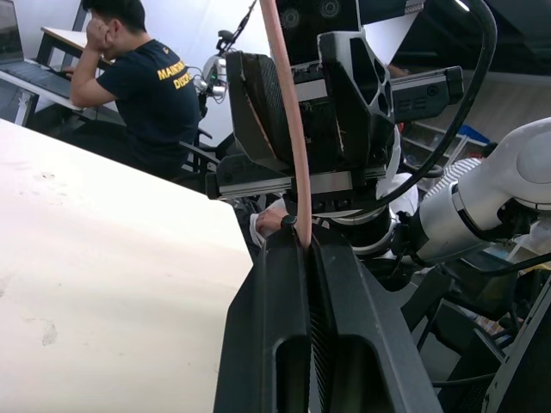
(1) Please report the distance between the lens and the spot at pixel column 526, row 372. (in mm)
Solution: 239
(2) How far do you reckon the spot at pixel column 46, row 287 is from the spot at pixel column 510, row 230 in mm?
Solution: 366
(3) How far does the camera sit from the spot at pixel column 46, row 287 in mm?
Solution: 274
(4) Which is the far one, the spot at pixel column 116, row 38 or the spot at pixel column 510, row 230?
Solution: spot at pixel column 116, row 38
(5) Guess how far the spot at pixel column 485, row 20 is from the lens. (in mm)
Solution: 144
